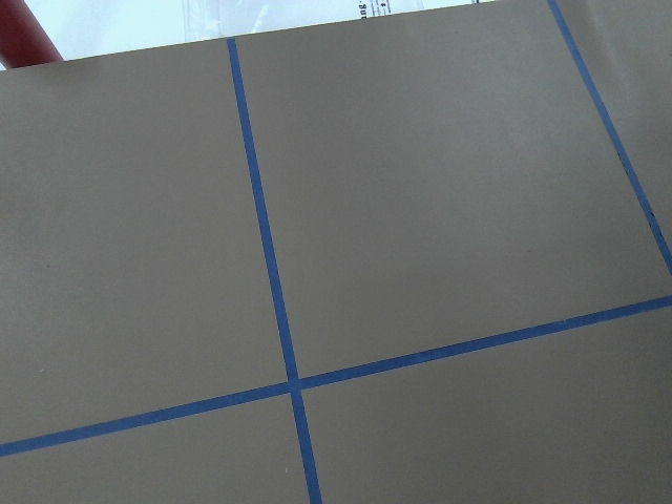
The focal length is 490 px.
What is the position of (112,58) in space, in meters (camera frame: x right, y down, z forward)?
(-0.250, -0.220, 0.544)

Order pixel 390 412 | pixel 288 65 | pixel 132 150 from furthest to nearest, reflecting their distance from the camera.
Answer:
pixel 288 65
pixel 132 150
pixel 390 412

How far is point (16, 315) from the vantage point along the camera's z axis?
449 mm

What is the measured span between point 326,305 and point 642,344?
12.10 inches

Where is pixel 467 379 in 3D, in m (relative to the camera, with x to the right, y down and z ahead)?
(0.121, 0.115, 0.451)

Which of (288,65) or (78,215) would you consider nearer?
(78,215)

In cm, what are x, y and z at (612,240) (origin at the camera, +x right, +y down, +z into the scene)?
(28.5, -1.4, 50.4)

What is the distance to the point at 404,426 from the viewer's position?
0.435m

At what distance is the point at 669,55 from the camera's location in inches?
23.22

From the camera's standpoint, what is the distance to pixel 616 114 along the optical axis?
556 mm

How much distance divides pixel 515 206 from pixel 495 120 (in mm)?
105

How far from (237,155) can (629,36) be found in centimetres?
49.8

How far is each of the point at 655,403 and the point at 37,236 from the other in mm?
609

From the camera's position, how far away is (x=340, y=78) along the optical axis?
0.552 m

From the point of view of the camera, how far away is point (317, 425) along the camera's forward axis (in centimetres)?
43.2

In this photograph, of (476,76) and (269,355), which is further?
(476,76)

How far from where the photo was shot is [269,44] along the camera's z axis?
0.562 m

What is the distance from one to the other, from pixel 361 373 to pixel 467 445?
112mm

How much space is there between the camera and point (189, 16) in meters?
0.665

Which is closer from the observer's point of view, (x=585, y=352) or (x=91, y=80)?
(x=585, y=352)

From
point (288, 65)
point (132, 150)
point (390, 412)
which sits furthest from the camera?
point (288, 65)

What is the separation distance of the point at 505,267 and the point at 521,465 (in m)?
0.183

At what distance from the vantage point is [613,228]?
20.04 inches
